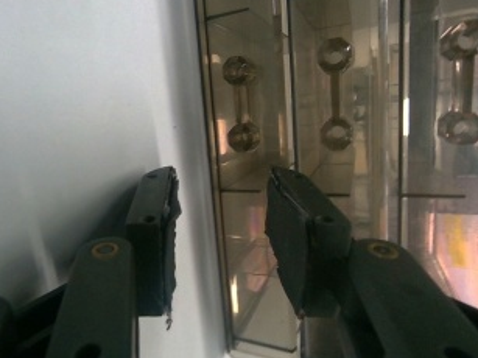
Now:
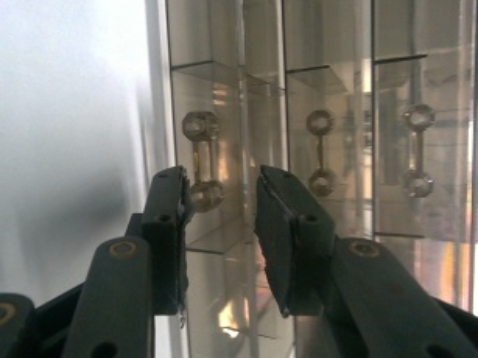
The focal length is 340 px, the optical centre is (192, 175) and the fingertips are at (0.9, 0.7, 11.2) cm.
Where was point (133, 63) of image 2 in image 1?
out of view
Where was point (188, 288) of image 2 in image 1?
[177, 288]
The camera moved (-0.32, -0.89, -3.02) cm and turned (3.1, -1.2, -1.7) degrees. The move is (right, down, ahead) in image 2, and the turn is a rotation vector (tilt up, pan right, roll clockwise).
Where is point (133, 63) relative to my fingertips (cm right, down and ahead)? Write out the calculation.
Match in image 1: out of view, so can't triangulate
Depth: about 11.9 cm
Right of the camera = (x - centre x) * depth / focal length = (133 - 192) * 11.9 / 340 = -2.1 cm
Down from the camera = (y - centre y) * depth / focal length = (63 - 175) * 11.9 / 340 = -3.9 cm
From the fingertips = (right, down, depth) - fingertips = (-2.1, -3.9, 11.9) - (0.9, 0.7, 11.2) = (-3.0, -4.6, 0.7) cm
Between the fingers? no
